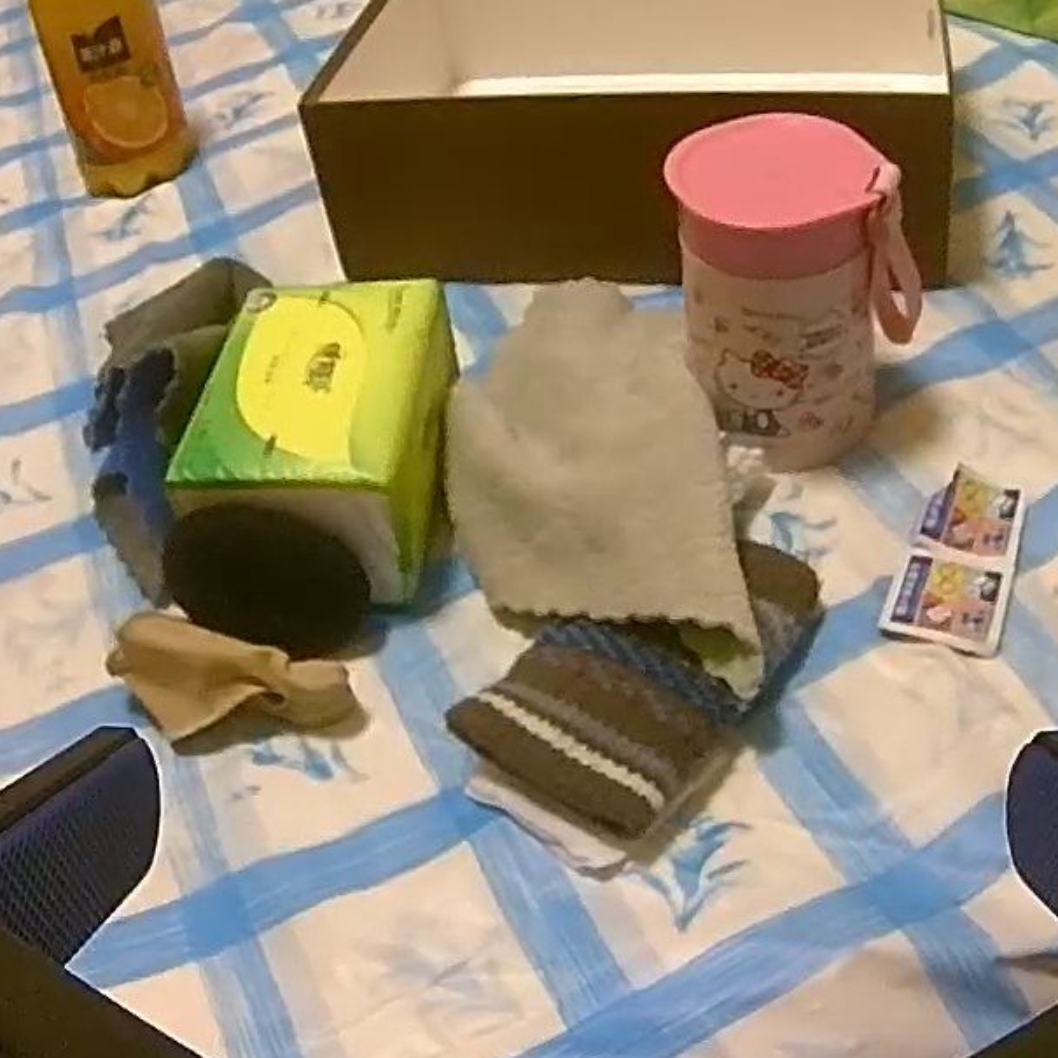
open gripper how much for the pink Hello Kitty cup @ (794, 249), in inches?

4.0 in

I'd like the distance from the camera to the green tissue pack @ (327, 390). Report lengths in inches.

21.6 in

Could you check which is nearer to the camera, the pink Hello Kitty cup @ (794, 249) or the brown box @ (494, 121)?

the pink Hello Kitty cup

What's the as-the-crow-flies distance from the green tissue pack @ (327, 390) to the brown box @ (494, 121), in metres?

0.186 m

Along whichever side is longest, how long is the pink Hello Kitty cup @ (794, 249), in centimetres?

15.8 cm

